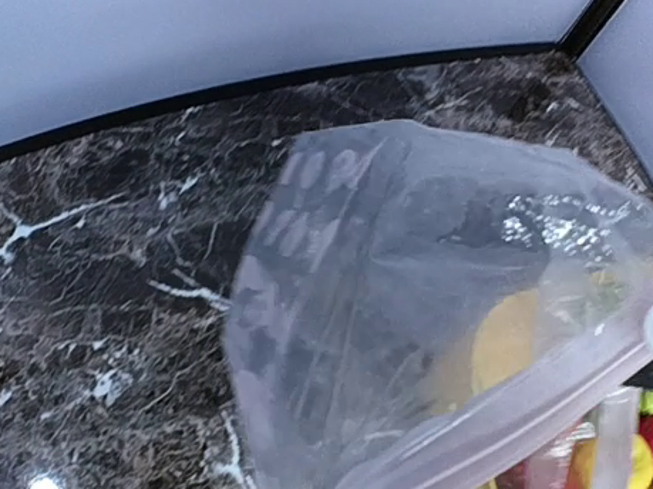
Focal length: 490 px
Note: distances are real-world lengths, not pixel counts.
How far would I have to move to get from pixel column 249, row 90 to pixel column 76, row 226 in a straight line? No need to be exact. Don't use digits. Twenty-three centimetres.
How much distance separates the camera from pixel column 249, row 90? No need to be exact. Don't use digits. Forty-nine centimetres.
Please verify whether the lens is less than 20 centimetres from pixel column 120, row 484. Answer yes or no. No.
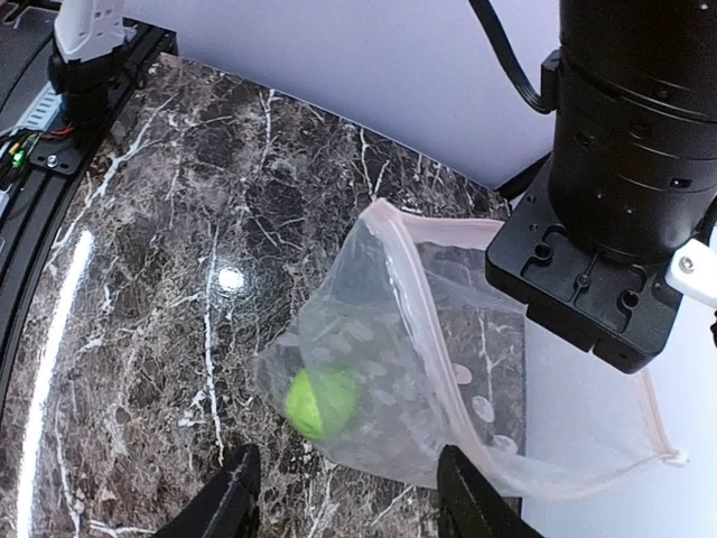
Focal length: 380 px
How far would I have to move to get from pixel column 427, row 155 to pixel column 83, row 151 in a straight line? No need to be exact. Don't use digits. Fifty-nine centimetres.
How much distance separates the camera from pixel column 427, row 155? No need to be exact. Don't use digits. Seventy-one centimetres.
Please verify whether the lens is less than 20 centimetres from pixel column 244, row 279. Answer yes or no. No.
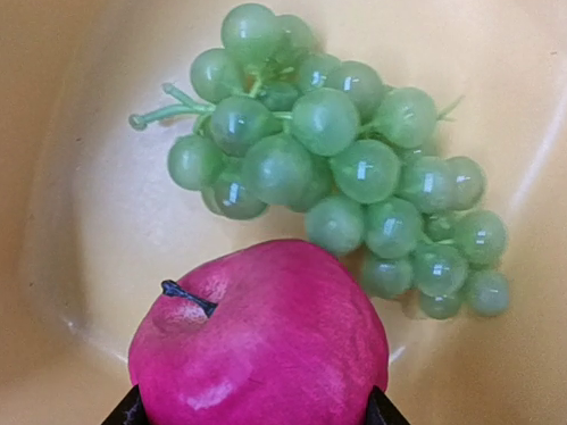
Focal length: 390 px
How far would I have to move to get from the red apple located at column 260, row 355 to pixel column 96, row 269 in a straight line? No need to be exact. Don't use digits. Twelve centimetres.
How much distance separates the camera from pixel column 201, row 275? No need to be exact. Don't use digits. Eleven centimetres.
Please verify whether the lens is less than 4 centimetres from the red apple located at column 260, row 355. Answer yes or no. No.
